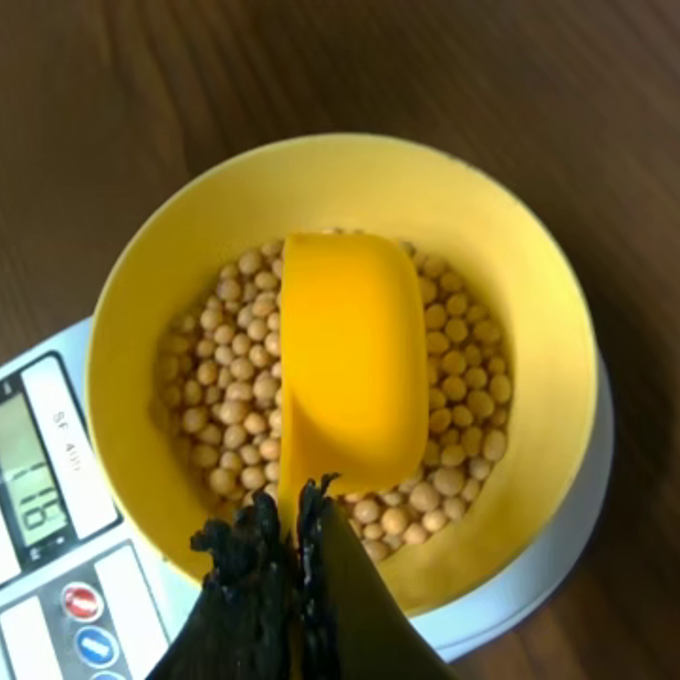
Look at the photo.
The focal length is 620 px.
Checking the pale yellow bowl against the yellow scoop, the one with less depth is the yellow scoop.
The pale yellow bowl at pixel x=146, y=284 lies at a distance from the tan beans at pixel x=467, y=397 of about 92 mm.
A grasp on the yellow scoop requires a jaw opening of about 32 mm.
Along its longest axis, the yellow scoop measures 60 mm.
